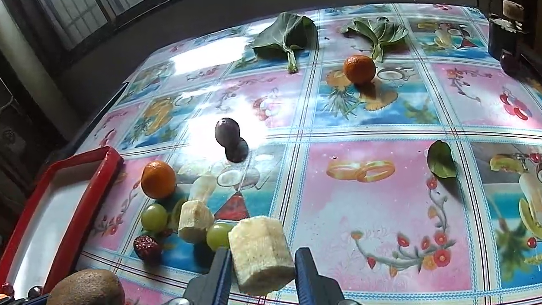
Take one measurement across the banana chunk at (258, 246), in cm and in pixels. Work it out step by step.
Actual span ≈ 3.4 cm
Edge pixels: (250, 218), (271, 291)
Span in the image = √((271 − 250)² + (291 − 218)²) = 76 px
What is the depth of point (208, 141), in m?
0.280
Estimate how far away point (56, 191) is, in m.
0.350
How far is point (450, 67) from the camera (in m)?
0.242
